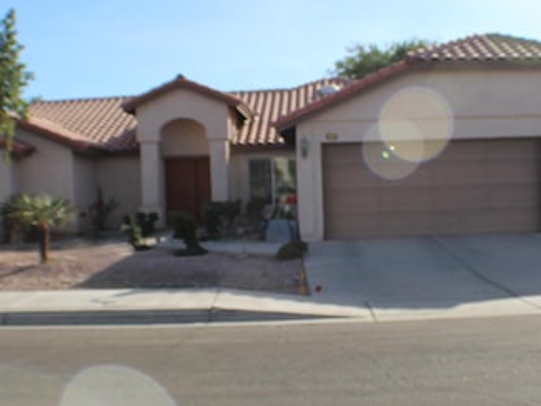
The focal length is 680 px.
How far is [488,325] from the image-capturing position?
8.21 m

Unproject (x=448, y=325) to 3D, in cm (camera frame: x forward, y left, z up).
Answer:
(838, -224, -154)

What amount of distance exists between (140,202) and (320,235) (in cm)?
806

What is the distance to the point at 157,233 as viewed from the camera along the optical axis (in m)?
18.8

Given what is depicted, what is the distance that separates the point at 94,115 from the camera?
83.1 ft

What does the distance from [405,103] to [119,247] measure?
25.1 ft

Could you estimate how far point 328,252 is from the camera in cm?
1471

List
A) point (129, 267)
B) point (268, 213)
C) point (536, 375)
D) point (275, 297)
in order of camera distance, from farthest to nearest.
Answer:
1. point (268, 213)
2. point (129, 267)
3. point (275, 297)
4. point (536, 375)

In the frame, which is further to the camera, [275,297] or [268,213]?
[268,213]

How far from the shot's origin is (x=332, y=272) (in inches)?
497

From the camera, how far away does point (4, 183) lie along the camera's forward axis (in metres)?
20.3

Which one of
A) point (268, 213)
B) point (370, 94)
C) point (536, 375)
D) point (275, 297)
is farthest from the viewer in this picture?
point (268, 213)

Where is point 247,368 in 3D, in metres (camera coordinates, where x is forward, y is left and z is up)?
(6.67, 0.22, -1.62)

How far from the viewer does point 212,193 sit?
20394 mm

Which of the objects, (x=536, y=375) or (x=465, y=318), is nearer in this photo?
(x=536, y=375)

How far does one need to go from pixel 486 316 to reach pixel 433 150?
8.00 m

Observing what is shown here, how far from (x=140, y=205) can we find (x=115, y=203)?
2.73 feet

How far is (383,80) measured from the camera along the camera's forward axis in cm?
1603

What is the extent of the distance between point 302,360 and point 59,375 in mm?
2357

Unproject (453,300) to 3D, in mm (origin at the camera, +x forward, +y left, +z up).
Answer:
(10100, -2778, -1479)

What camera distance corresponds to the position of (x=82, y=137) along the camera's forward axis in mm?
22424

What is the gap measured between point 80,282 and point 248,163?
31.0 ft

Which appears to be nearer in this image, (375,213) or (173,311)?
(173,311)
